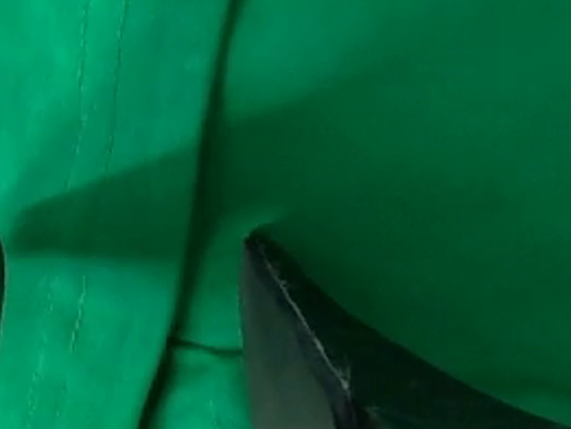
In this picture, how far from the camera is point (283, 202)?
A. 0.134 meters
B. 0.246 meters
A. 0.134 meters
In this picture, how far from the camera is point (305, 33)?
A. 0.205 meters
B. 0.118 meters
B. 0.118 meters
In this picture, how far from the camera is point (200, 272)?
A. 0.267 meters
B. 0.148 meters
B. 0.148 meters
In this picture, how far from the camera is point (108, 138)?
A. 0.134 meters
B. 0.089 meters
A. 0.134 meters
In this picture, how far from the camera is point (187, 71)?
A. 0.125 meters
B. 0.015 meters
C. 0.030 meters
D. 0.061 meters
A. 0.125 meters
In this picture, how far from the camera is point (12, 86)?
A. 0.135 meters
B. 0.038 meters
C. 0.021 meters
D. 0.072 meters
A. 0.135 meters
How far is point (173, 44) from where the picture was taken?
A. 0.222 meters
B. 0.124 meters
B. 0.124 meters
